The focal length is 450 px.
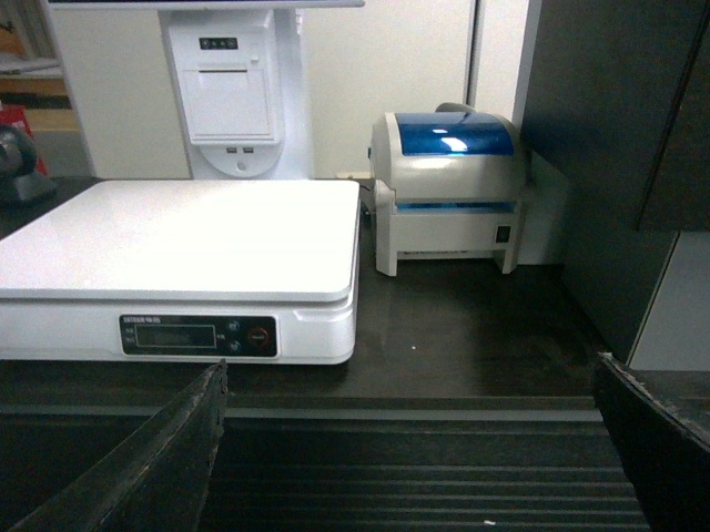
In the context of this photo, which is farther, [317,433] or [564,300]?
[564,300]

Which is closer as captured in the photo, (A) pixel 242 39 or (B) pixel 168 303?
(B) pixel 168 303

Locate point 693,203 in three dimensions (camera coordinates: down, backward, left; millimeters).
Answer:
(-45, -277, -203)

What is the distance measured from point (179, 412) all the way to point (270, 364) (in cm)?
33.7

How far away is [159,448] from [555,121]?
0.44 metres

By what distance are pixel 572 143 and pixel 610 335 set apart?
0.620 feet

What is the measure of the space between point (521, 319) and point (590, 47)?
0.855 feet

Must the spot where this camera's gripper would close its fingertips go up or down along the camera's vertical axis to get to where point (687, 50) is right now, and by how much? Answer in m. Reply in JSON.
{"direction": "up", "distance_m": 0.144}

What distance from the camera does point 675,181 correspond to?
270 millimetres

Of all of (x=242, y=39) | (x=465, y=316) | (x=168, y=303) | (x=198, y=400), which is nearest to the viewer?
(x=198, y=400)

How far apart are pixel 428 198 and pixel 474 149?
0.07m

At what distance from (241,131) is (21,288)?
341mm

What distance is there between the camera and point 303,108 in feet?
2.12

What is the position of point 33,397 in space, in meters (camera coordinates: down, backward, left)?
(0.103, -0.381, 0.279)

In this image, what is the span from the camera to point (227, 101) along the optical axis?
59.1 cm

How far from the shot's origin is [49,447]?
0.40 meters

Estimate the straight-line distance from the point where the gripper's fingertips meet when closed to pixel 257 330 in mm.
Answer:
284

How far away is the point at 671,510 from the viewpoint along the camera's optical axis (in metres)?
0.08

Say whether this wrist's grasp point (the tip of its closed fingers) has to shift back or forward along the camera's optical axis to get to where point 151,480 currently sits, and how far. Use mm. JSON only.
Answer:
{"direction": "back", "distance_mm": 30}

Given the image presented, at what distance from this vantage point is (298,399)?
382 mm

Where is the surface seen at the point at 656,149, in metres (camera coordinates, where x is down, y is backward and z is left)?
(-0.075, -0.265, -0.173)

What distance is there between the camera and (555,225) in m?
0.54

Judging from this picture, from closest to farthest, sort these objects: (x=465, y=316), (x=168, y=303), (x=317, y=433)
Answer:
(x=168, y=303) → (x=317, y=433) → (x=465, y=316)

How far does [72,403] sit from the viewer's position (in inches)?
15.05

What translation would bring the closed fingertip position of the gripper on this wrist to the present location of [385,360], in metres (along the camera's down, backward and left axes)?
(0.056, -0.319, -0.012)

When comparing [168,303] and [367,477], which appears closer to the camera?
[168,303]

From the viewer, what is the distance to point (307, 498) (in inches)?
17.15
